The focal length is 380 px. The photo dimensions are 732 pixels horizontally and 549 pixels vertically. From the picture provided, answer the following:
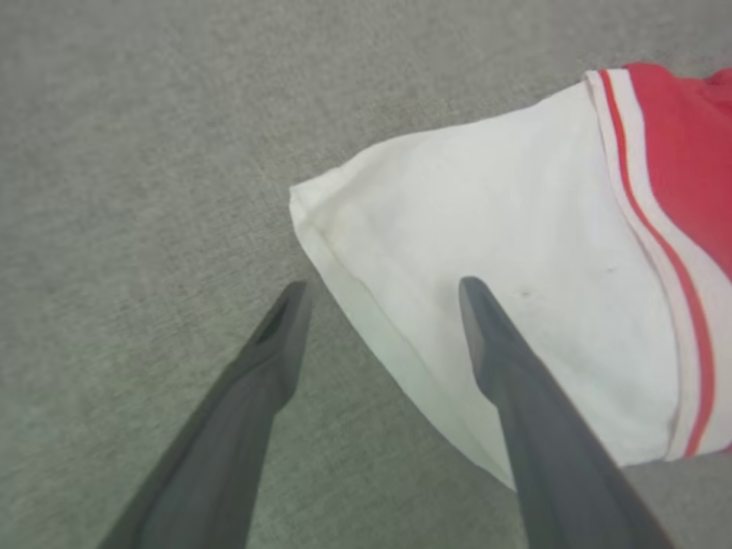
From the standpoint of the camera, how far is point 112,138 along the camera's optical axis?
0.13 m

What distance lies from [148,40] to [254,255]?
99 millimetres

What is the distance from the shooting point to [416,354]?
118mm

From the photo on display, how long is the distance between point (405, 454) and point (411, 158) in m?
0.10

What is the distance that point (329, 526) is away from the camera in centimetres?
11.0

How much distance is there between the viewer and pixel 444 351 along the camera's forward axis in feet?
0.38

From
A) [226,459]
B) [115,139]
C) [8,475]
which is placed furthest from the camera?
[115,139]

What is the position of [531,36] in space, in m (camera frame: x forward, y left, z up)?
(0.145, -0.069, 0.100)

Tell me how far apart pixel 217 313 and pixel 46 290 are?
54 mm

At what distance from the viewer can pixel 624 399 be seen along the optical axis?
10.9cm

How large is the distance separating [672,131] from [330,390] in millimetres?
155

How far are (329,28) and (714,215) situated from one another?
16.1 cm

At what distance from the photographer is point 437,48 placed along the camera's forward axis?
0.14 m

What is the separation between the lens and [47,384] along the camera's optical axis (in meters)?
0.12

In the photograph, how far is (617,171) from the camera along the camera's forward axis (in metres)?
0.13

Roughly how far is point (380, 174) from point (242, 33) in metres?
0.08

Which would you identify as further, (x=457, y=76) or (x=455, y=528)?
(x=457, y=76)

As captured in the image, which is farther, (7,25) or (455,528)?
(7,25)

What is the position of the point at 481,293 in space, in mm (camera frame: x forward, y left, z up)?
(93, -29, -5)

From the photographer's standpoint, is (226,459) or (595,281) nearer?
(226,459)

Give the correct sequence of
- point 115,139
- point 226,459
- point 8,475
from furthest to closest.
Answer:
1. point 115,139
2. point 8,475
3. point 226,459

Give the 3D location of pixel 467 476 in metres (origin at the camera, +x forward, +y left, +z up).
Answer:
(0.114, -0.031, -0.063)

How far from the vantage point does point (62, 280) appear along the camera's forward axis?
12.3cm
